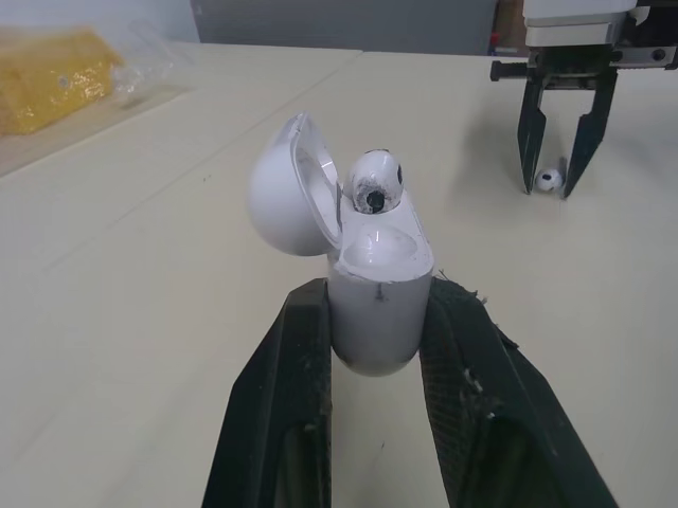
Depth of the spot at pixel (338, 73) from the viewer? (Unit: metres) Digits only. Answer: 0.528
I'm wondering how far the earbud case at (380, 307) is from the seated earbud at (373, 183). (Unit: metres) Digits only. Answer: 0.025
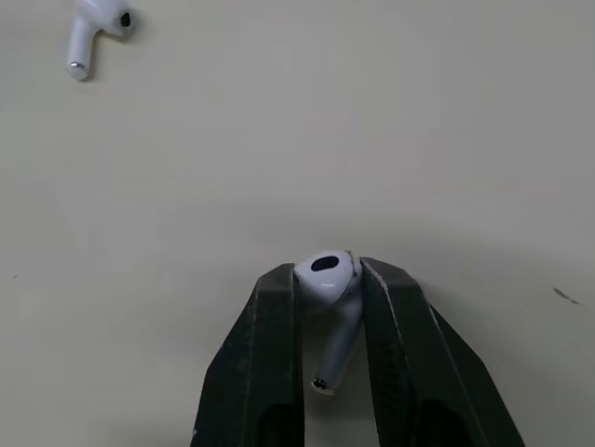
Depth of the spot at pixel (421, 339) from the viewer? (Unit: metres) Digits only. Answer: 0.067
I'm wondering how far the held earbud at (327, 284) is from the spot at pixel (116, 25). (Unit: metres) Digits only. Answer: 0.114
